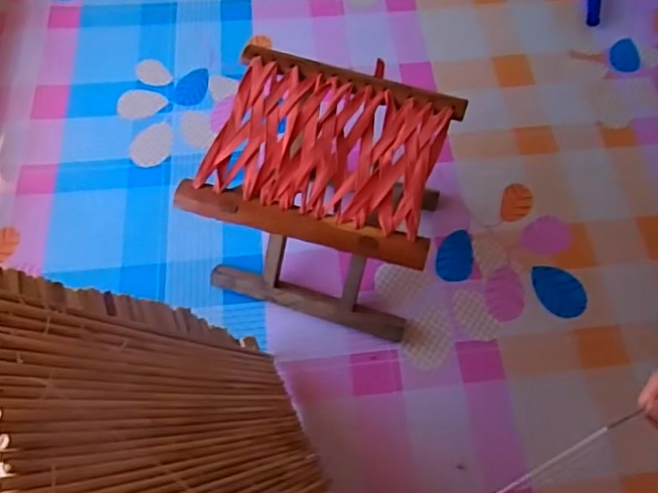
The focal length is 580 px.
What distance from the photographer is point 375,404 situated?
78.0cm

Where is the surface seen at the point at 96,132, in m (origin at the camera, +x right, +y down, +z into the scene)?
(-0.379, -0.188, 0.956)

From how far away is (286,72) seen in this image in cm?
70.1

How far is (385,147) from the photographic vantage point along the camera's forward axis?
2.177 ft

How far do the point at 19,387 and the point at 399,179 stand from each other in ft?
1.395

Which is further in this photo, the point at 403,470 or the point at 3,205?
the point at 3,205

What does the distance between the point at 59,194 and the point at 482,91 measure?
0.702 m

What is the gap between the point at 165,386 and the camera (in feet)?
1.622

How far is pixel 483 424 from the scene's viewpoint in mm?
770

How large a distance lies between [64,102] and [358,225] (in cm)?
63.8

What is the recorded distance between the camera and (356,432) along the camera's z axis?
0.774 metres

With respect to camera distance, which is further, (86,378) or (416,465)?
(416,465)

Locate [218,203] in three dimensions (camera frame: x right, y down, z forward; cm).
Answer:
(-11.9, -4.7, 63.4)

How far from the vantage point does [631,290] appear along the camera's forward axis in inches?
32.16

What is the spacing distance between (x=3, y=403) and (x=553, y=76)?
3.144ft

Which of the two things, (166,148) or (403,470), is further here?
(166,148)

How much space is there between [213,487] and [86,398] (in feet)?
0.562

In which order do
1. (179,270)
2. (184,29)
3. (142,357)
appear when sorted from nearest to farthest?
(142,357) → (179,270) → (184,29)

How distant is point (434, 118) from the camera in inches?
26.44

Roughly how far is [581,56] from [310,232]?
68.1 cm

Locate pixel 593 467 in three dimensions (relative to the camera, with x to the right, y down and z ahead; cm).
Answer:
(35.6, 29.6, 78.4)

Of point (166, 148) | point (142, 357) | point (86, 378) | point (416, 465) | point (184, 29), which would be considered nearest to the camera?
point (86, 378)

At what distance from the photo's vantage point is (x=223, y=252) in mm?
869
